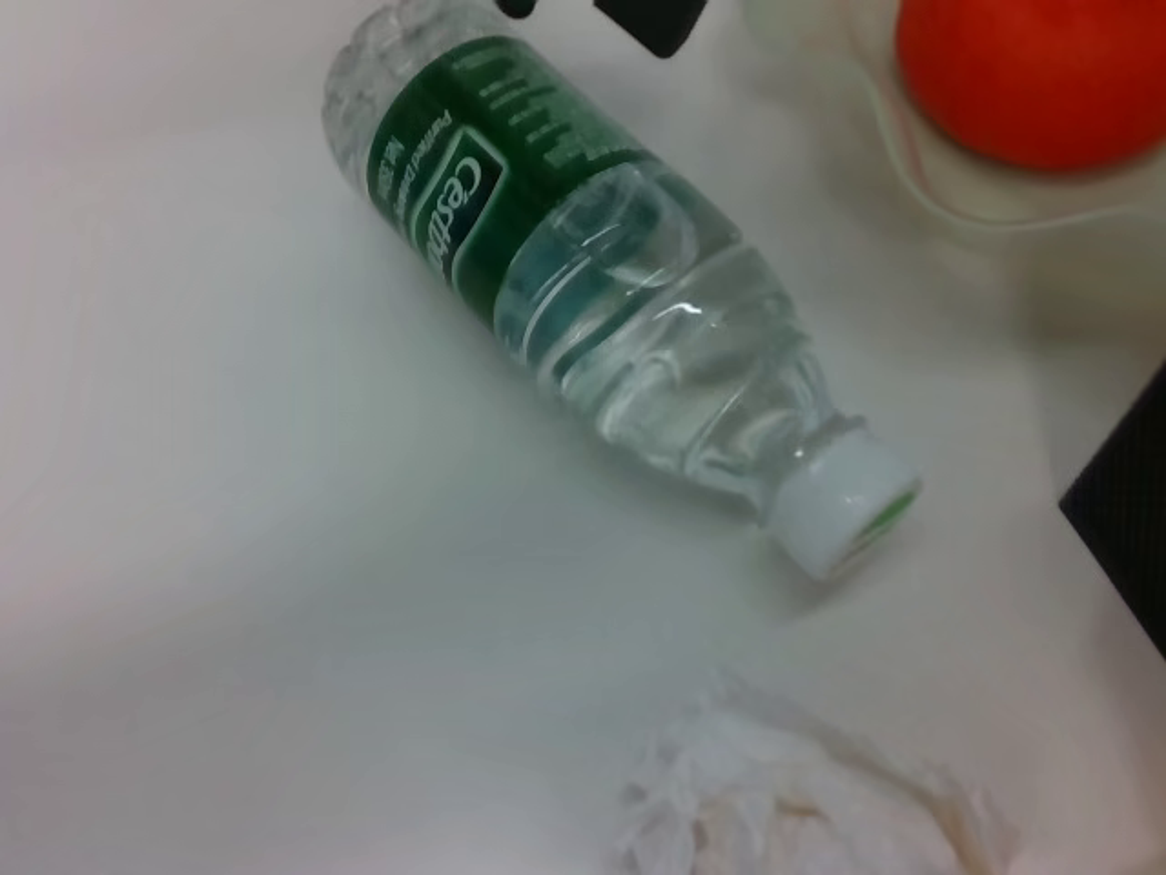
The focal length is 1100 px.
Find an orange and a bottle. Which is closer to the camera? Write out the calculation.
Orange: pixel (1039, 72), depth ≈ 29.4 cm
Bottle: pixel (603, 349), depth ≈ 23.6 cm
Depths: 23.6 < 29.4
Closer: bottle
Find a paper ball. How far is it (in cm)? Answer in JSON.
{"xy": [802, 802], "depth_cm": 23.7}
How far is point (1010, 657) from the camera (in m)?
0.252
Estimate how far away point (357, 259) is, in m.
0.312
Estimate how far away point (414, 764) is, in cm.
24.2
